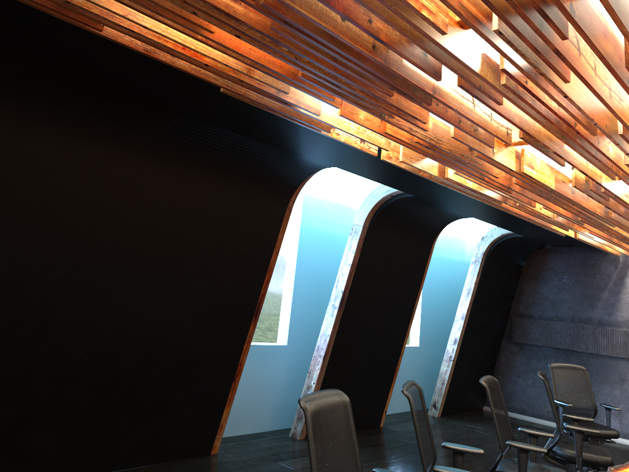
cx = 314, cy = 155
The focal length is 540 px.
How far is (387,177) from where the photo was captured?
5.70 m

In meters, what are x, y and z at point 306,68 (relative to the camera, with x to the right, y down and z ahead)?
(-0.04, -0.47, 2.91)

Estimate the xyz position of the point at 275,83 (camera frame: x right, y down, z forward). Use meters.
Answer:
(-0.23, -0.43, 3.21)

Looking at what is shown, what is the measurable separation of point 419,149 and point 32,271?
312 centimetres

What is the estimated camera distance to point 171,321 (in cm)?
508

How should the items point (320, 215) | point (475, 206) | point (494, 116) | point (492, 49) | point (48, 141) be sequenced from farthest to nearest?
point (320, 215)
point (475, 206)
point (48, 141)
point (494, 116)
point (492, 49)

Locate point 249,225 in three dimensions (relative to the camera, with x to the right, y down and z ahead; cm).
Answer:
(-67, 72, 553)

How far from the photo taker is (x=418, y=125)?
3.56m

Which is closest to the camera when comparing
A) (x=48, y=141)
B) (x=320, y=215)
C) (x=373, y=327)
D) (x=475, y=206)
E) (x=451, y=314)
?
(x=48, y=141)

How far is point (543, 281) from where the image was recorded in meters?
9.94

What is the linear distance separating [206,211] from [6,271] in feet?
5.65

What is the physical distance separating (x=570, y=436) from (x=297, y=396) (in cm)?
347

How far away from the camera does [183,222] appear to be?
5.00m

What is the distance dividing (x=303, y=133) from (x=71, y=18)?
223 cm

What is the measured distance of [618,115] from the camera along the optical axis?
9.92 feet

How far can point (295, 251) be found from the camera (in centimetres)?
763

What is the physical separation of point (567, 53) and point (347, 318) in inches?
203

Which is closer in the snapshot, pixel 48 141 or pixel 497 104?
pixel 497 104

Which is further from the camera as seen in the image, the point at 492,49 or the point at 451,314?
the point at 451,314

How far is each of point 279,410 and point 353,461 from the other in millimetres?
4276

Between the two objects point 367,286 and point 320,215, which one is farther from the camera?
point 320,215

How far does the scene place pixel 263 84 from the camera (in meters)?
3.24

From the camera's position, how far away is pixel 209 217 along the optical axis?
5.18m
